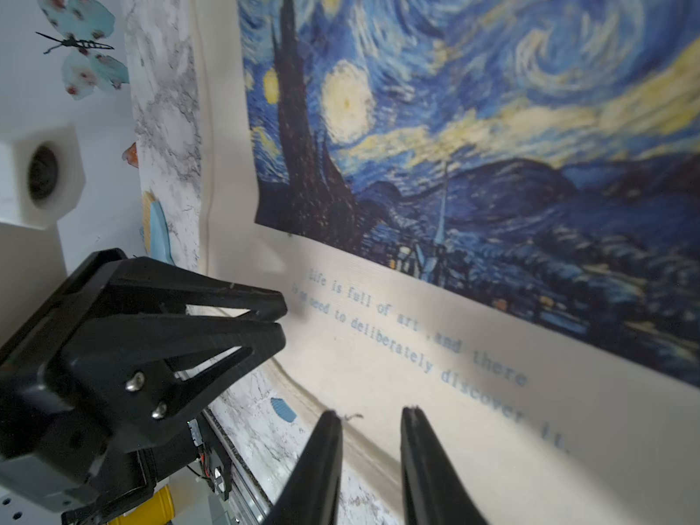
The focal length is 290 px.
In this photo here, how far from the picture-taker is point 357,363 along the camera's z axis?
0.150 meters

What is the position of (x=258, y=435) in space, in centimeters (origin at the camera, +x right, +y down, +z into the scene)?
(-9.8, 17.6, 32.6)

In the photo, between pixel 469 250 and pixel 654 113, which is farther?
pixel 469 250

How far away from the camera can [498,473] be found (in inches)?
4.28

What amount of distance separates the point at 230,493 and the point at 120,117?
0.602 m

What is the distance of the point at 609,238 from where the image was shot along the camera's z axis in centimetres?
7.3

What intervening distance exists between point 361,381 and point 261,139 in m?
0.140

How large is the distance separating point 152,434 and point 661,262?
0.186 metres

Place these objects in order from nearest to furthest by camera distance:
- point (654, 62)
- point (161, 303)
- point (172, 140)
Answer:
point (654, 62)
point (161, 303)
point (172, 140)

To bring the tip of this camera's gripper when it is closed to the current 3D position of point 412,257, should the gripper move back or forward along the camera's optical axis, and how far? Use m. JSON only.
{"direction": "forward", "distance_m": 0.020}

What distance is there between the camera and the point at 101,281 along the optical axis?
0.462 ft

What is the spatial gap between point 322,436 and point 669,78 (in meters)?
0.113

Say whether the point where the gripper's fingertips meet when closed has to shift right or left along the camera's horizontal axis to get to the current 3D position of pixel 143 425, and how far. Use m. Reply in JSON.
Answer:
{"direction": "left", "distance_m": 0.092}

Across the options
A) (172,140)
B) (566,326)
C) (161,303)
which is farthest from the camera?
(172,140)

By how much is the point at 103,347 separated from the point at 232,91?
5.99 inches

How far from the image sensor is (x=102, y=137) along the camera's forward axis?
1.751 feet

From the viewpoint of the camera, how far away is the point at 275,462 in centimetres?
30.7

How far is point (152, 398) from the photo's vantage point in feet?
0.415

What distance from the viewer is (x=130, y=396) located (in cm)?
11.9

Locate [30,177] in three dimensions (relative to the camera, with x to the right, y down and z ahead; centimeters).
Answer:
(-9.7, -2.4, 9.4)

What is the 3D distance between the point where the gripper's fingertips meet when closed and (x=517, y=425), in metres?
0.054

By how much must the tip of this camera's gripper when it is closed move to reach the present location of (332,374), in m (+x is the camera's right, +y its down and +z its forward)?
(-0.015, 0.008, 0.070)

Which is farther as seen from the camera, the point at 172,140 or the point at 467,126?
the point at 172,140

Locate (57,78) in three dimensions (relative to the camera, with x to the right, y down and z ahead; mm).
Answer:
(-457, -269, 480)

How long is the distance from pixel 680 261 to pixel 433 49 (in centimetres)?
8.7

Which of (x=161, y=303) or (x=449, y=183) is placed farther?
(x=161, y=303)

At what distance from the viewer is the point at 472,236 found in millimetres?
97
